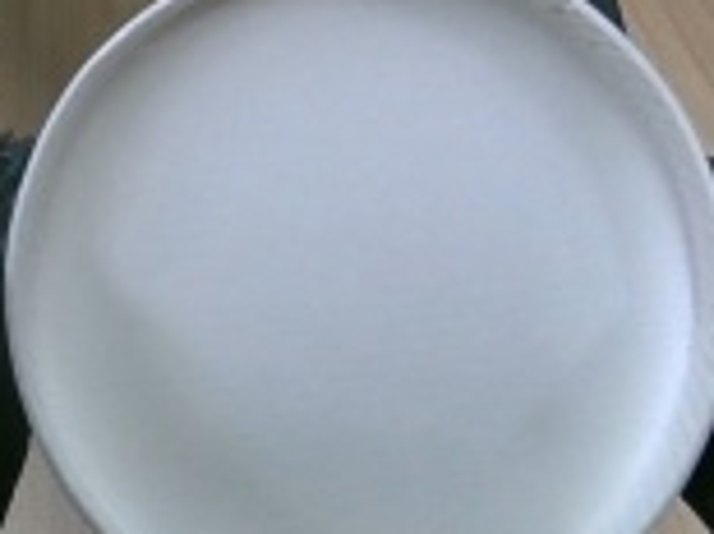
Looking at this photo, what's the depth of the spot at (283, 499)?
It's roughly 78 mm from the lens.
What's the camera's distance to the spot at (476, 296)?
It's about 79 mm away.
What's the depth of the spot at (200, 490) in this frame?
Around 78 mm.
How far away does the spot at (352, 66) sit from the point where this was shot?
That's 78 mm.
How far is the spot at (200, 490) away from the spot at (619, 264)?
Close to 37 mm.
